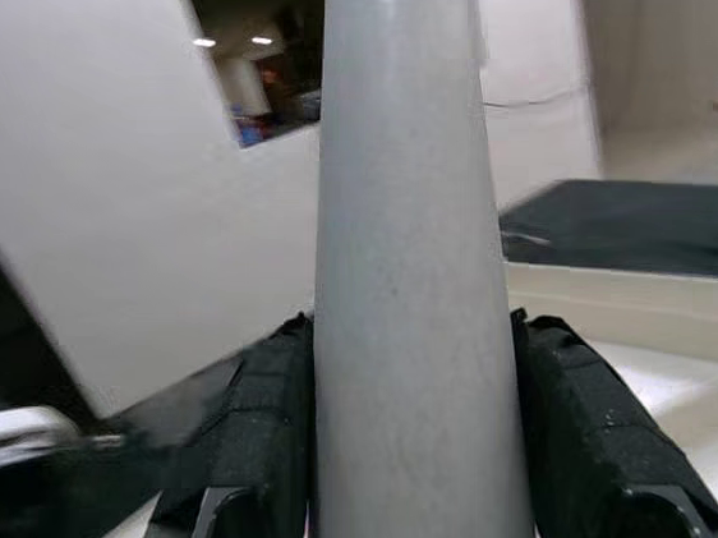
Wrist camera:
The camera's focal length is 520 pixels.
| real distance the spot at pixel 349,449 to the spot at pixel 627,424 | 4 cm |
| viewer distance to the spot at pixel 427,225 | 8 cm |
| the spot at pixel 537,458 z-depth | 7 cm |
